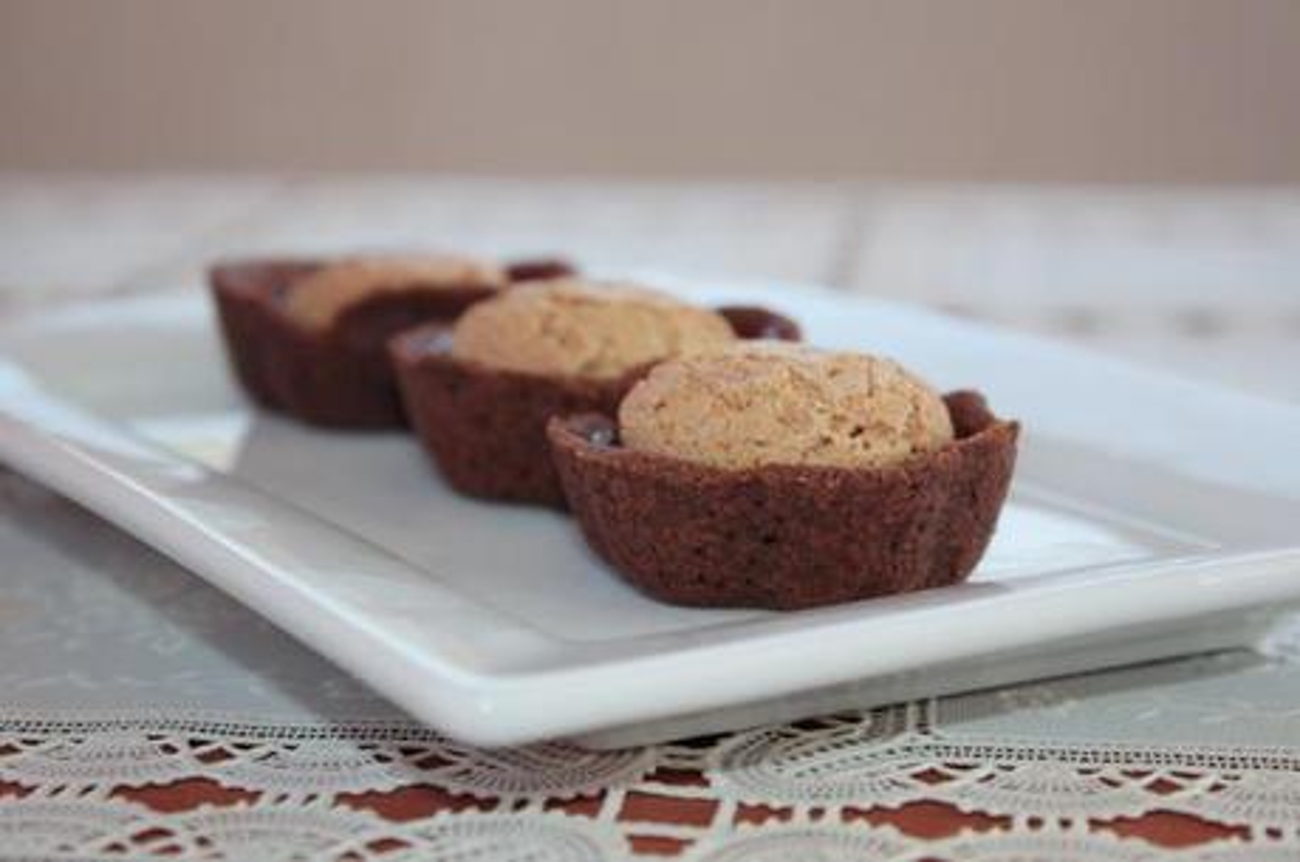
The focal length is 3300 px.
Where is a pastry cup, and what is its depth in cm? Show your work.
Position in the image: (787, 518)
Opposite edges: (577, 518), (996, 512)
Apparent size = √((996 - 577)² + (518 - 512)²) = 419 px
Physical size ≈ 6.2 cm
Depth = focal length · physical size / apparent size = 3300 · 6.2 / 419 = 48.8 cm
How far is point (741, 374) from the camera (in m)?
0.502
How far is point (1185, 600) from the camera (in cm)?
45.2
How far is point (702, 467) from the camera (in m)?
0.490
